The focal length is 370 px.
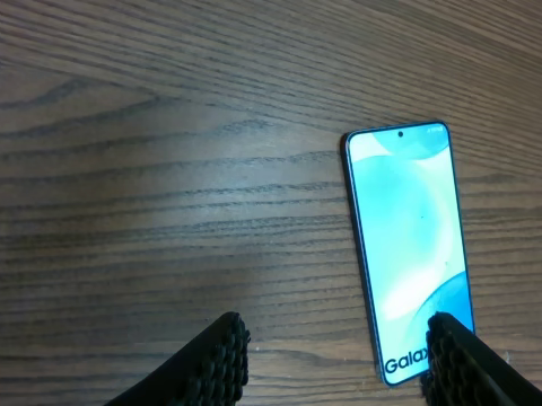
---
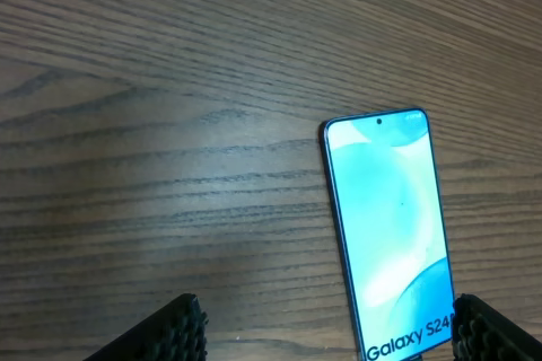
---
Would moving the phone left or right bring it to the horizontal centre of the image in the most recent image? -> left
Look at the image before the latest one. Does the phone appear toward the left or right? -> right
